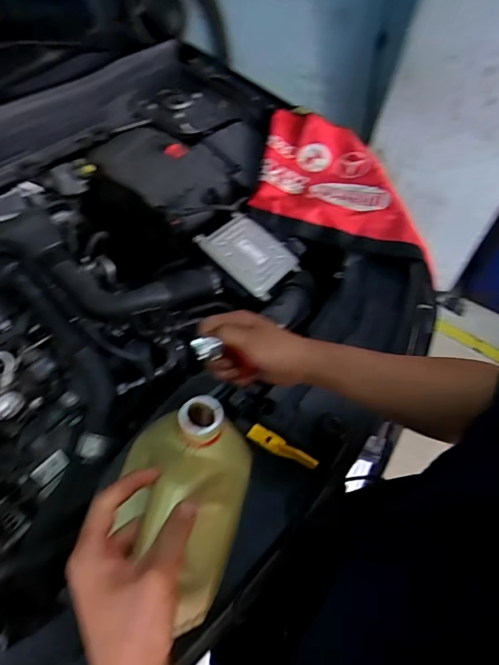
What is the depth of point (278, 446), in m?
0.665
